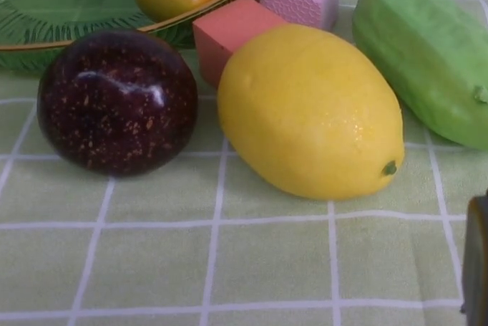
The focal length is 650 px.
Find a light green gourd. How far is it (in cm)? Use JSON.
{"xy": [452, 69], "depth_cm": 29.1}
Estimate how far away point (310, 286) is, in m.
0.257
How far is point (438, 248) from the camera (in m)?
0.270
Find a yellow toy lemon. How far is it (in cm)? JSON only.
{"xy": [309, 105], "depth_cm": 25.6}
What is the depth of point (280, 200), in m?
0.288
